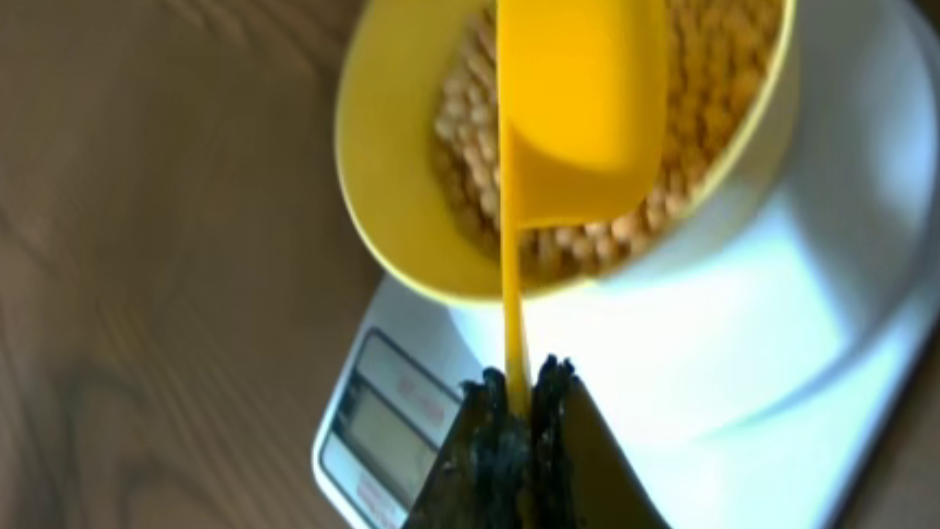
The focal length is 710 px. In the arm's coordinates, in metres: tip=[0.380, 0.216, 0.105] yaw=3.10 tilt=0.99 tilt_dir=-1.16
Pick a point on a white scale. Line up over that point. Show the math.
White scale: pixel (743, 358)
Going straight down, the gripper lands at: (722, 473)
Gap right in the image ≈ 0.013 m
Gap up in the image ≈ 0.023 m
Image right, in the arm's axes = (cos(yaw), sin(yaw)) = (cos(3.10), sin(3.10)) = (-0.999, 0.042)
Image up, in the arm's axes = (-sin(yaw), cos(yaw)) = (-0.042, -0.999)
Move = gap right × image right + gap up × image up = 0.013 × (-0.999, 0.042) + 0.023 × (-0.042, -0.999) = (-0.014, -0.022) m
Target = tip + move = (0.380, 0.216) + (-0.014, -0.022) = (0.366, 0.194) m
Length of the move = √((-0.014)² + (-0.022)²) = 0.026 m
Lined up before moving (within 0.02 m)? 0.026 ≥ 0.02, so no
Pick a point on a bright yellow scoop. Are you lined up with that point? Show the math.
Bright yellow scoop: pixel (584, 20)
Going straight down, the gripper lands at: (722, 473)
Gap right in the image ≈ 0.013 m (measured parallel to the ground, though from here the point appears left of the landing spot)
Gap up in the image ≈ 0.066 m
Image right, in the arm's axes = (cos(yaw), sin(yaw)) = (cos(3.10), sin(3.10)) = (-0.999, 0.042)
Image up, in the arm's axes = (-sin(yaw), cos(yaw)) = (-0.042, -0.999)
Move = gap right × image right + gap up × image up = 0.013 × (-0.999, 0.042) + 0.066 × (-0.042, -0.999) = (-0.016, -0.065) m
Target = tip + move = (0.380, 0.216) + (-0.016, -0.065) = (0.364, 0.151) m
Length of the move = √((-0.016)² + (-0.065)²) = 0.067 m
Lined up (within 0.02 m)? 0.067 ≥ 0.02, so no
